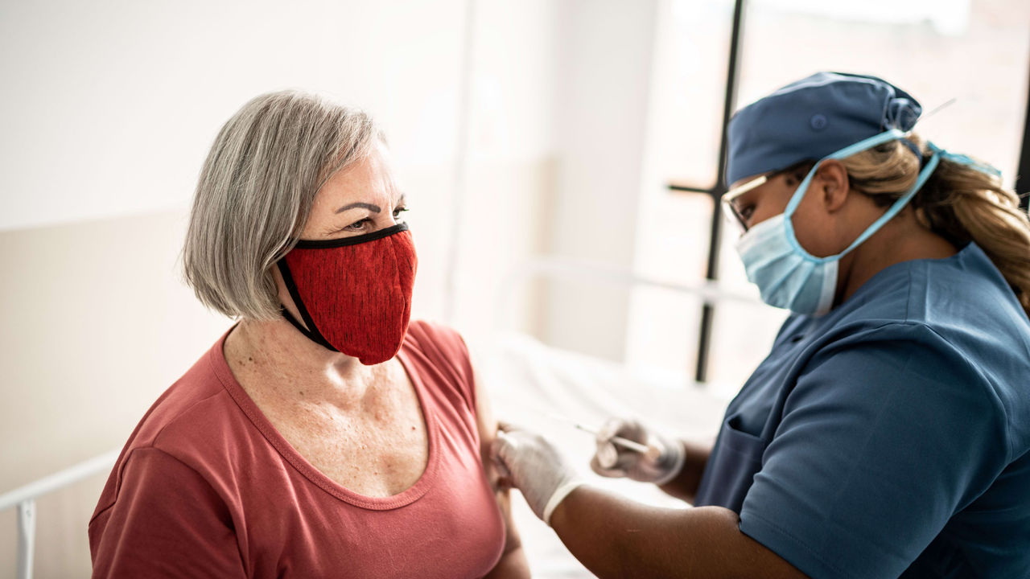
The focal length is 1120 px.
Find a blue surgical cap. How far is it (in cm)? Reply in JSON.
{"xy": [815, 121], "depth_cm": 115.6}
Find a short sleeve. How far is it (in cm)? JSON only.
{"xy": [875, 454], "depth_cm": 98.1}
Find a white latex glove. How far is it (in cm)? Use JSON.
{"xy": [534, 469], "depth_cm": 121.0}
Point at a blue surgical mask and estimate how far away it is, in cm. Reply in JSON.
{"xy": [798, 264], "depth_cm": 118.9}
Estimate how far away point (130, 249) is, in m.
1.37
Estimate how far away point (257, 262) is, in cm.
102.1
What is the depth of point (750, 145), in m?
1.20
